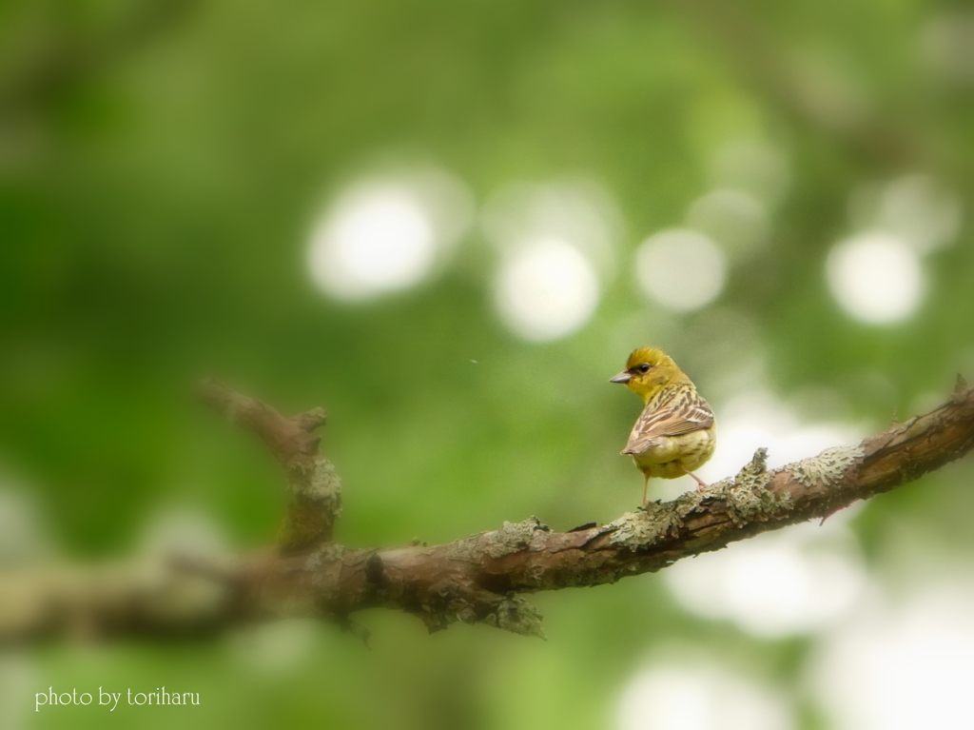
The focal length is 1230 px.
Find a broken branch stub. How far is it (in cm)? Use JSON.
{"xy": [293, 461], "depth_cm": 76.4}
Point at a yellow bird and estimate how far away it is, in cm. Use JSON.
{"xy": [667, 419], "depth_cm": 85.5}
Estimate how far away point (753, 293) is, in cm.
104.2
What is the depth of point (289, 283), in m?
0.850
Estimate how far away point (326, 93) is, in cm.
94.9
